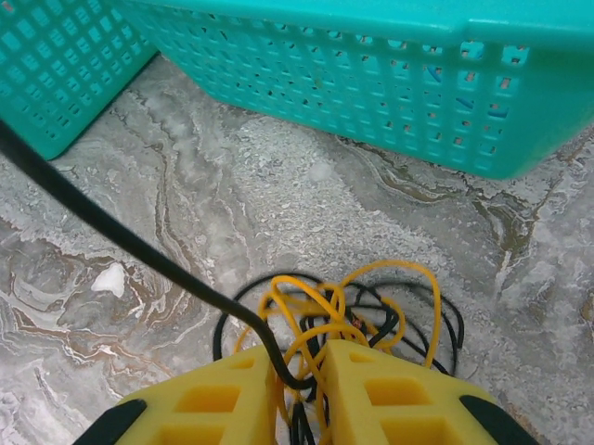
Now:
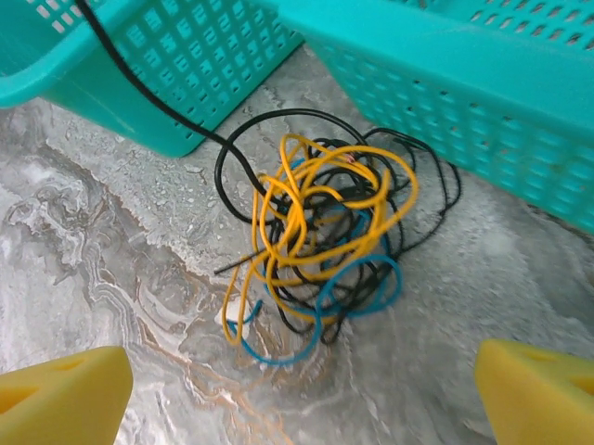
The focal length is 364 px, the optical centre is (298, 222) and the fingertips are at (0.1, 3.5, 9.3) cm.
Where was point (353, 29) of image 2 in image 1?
out of view
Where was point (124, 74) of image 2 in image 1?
out of view
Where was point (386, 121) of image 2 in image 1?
[224, 93]
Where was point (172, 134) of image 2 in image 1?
[36, 135]
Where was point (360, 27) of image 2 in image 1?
out of view
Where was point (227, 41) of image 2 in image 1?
[77, 43]
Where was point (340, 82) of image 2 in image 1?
[177, 64]
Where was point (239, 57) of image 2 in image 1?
[94, 60]
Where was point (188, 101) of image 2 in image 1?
[46, 100]
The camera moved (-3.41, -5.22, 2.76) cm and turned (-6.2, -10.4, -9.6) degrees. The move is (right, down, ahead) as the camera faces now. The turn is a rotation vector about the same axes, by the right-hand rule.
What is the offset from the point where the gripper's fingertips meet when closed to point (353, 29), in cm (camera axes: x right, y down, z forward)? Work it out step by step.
Same point in image 1: out of view, so can't triangulate
Estimated depth ≈ 9.0 cm
Right of the camera = (x − centre x) × depth / focal length = (353 − 298) × 9.0 / 364 = 1.4 cm
Down from the camera = (y − centre y) × depth / focal length = (29 − 222) × 9.0 / 364 = -4.8 cm
From the fingertips = (right, down, depth) − fingertips = (1.4, -4.8, 9.0) − (0.1, 3.5, 9.3) = (1.3, -8.3, -0.3) cm
Would the fingertips close on that exact spot? no
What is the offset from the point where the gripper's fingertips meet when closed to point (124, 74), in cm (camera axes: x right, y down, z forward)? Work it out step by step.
Same point in image 1: out of view, so can't triangulate
Estimated depth ≈ 16.0 cm
Right of the camera = (x − centre x) × depth / focal length = (124 − 298) × 16.0 / 364 = -7.6 cm
Down from the camera = (y − centre y) × depth / focal length = (74 − 222) × 16.0 / 364 = -6.5 cm
From the fingertips = (right, down, depth) − fingertips = (-7.6, -6.5, 16.0) − (0.1, 3.5, 9.3) = (-7.7, -10.0, 6.7) cm
Would the fingertips close on that exact spot? no
